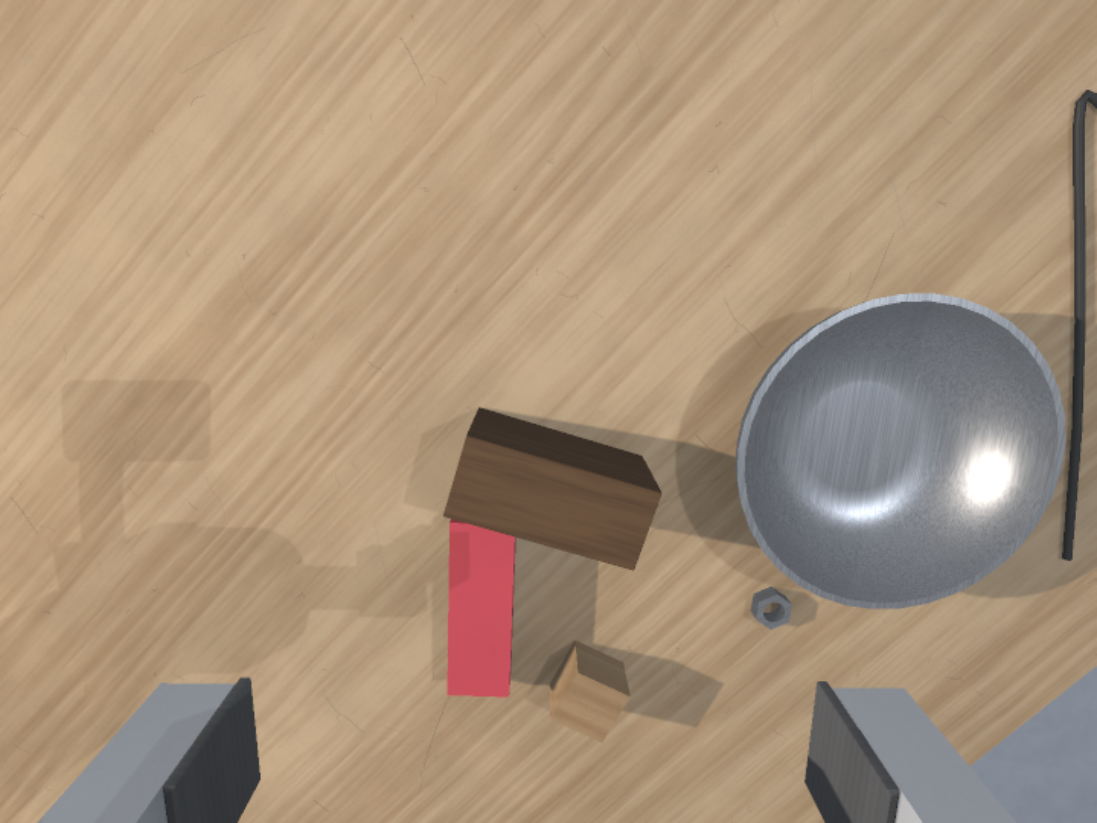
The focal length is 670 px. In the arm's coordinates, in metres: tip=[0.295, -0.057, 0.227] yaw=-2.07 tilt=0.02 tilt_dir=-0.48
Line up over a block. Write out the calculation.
Block: pixel (553, 489)
Spot straight below the gripper: (538, 465)
Gap right in the image ~ 0.005 m
Gap up in the image ~ -0.010 m
Image right, in the arm's axes = (cos(yaw), sin(yaw)) = (cos(-2.07), sin(-2.07)) = (-0.479, -0.878)
Image up, in the arm's axes = (-sin(yaw), cos(yaw)) = (0.878, -0.479)
Move = gap right * image right + gap up * image up = 0.005 * (-0.479, -0.878) + (-0.010) * (0.878, -0.479) = (-0.011, 0.000) m
Goal = tip + move = (0.295, -0.057) + (-0.011, 0.000) = (0.284, -0.057) m
Length of the move = sqrt((-0.011)**2 + 0.000**2) = 0.011 m
Lined up before the move (within 0.02 m)? 0.011 < 0.02, so yes
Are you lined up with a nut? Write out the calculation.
Nut: pixel (777, 613)
Spot straight below the gripper: (538, 465)
Gap right in the image ~ 0.115 m
Gap up in the image ~ -0.089 m
Image right, in the arm's axes = (cos(yaw), sin(yaw)) = (cos(-2.07), sin(-2.07)) = (-0.479, -0.878)
Image up, in the arm's axes = (-sin(yaw), cos(yaw)) = (0.878, -0.479)
Move = gap right * image right + gap up * image up = 0.115 * (-0.479, -0.878) + (-0.089) * (0.878, -0.479) = (-0.133, -0.058) m
Goal = tip + move = (0.295, -0.057) + (-0.133, -0.058) = (0.162, -0.115) m
Length of the move = sqrt((-0.133)**2 + (-0.058)**2) = 0.145 m
Lined up (within 0.02 m)? 0.145 >= 0.02, so no
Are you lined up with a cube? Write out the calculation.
Cube: pixel (588, 691)
Spot straight below the gripper: (538, 465)
Gap right in the image ~ 0.024 m
Gap up in the image ~ -0.115 m
Image right, in the arm's axes = (cos(yaw), sin(yaw)) = (cos(-2.07), sin(-2.07)) = (-0.479, -0.878)
Image up, in the arm's axes = (-sin(yaw), cos(yaw)) = (0.878, -0.479)
Move = gap right * image right + gap up * image up = 0.024 * (-0.479, -0.878) + (-0.115) * (0.878, -0.479) = (-0.112, 0.034) m
Goal = tip + move = (0.295, -0.057) + (-0.112, 0.034) = (0.183, -0.023) m
Length of the move = sqrt((-0.112)**2 + 0.034**2) = 0.117 m
Lined up (within 0.02 m)? 0.117 >= 0.02, so no
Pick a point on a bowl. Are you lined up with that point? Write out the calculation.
Bowl: pixel (899, 450)
Spot straight below the gripper: (538, 465)
Gap right in the image ~ 0.165 m
Gap up in the image ~ -0.006 m, after correcting for the viewing angle (in raw pixels, the point is above the landing spot)
Image right, in the arm's axes = (cos(yaw), sin(yaw)) = (cos(-2.07), sin(-2.07)) = (-0.479, -0.878)
Image up, in the arm's axes = (-sin(yaw), cos(yaw)) = (0.878, -0.479)
Move = gap right * image right + gap up * image up = 0.165 * (-0.479, -0.878) + (-0.006) * (0.878, -0.479) = (-0.084, -0.142) m
Goal = tip + move = (0.295, -0.057) + (-0.084, -0.142) = (0.211, -0.199) m
Length of the move = sqrt((-0.084)**2 + (-0.142)**2) = 0.165 m
Lined up (within 0.02 m)? 0.165 >= 0.02, so no
